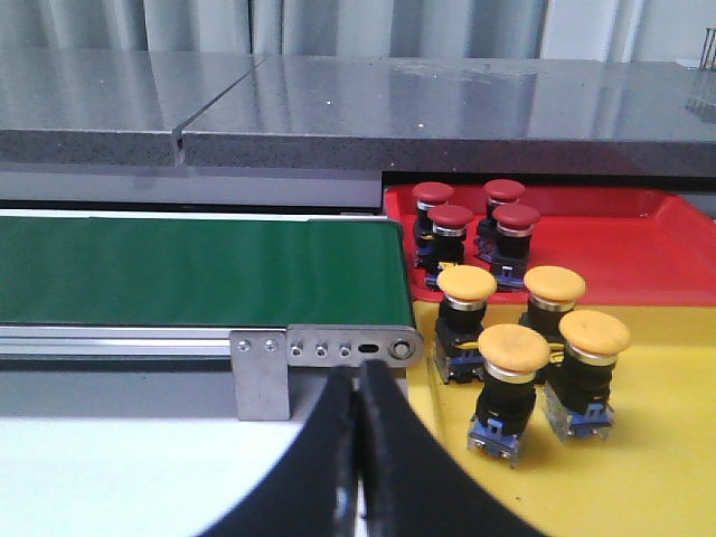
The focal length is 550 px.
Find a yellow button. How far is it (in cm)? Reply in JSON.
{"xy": [512, 347], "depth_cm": 29.7}
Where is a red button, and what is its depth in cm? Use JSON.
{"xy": [431, 192], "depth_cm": 49.7}
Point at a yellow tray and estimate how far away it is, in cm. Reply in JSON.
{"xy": [644, 481], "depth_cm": 30.9}
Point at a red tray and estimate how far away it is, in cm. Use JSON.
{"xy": [640, 245], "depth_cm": 56.8}
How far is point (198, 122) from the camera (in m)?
0.629
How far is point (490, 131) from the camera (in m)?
0.612
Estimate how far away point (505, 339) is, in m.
0.304
